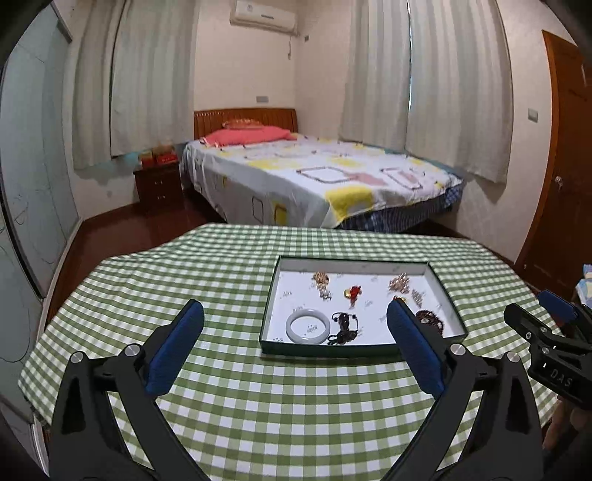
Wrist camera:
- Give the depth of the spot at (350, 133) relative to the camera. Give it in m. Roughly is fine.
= 2.10
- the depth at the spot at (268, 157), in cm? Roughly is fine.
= 125
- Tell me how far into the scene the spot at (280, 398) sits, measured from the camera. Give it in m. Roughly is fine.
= 0.24
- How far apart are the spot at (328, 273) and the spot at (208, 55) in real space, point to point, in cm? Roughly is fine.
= 271
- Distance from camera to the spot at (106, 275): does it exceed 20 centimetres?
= Yes.
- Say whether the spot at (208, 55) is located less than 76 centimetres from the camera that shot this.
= No.
